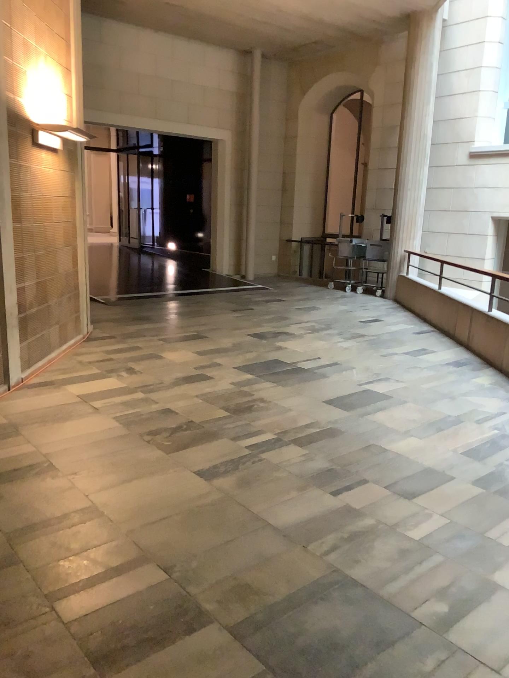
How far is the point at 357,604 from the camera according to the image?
221 centimetres

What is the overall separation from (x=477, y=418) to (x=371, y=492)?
5.20 feet

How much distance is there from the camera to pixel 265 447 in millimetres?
3652

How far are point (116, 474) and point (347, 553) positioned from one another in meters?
1.40

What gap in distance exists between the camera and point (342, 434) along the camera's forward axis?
3.91 m

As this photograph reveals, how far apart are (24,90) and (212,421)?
119 inches

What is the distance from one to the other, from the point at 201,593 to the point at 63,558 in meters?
0.65

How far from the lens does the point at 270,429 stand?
156 inches

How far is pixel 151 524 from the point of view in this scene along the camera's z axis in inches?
107

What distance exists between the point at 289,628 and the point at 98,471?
1.59m

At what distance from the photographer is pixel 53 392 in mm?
4547

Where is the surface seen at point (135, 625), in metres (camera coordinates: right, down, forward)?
(-0.44, 1.06, 2.06)

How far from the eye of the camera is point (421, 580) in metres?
2.37

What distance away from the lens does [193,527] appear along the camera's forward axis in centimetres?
271

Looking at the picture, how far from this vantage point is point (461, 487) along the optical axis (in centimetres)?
318

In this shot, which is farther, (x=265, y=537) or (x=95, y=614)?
(x=265, y=537)

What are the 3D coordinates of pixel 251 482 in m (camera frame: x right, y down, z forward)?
(-0.02, 0.82, 3.18)

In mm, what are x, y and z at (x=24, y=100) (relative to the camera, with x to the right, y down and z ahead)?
(-1846, -1885, 4480)

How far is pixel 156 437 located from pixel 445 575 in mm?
2025
